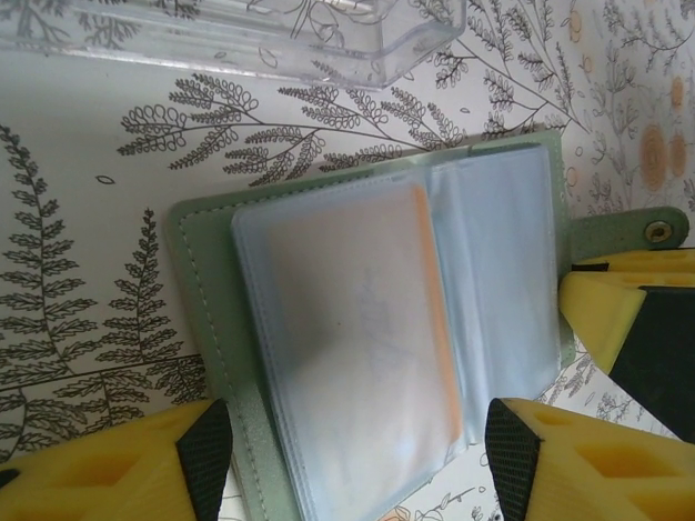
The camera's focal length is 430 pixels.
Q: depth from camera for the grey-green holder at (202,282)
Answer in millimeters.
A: 99 millimeters
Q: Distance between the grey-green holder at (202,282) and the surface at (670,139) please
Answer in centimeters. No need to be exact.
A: 30 centimeters
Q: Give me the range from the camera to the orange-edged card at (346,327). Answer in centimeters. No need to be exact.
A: 12 centimeters
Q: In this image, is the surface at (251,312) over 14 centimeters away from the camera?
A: No
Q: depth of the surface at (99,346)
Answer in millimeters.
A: 88 millimeters
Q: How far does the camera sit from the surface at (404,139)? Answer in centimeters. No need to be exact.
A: 14 centimeters
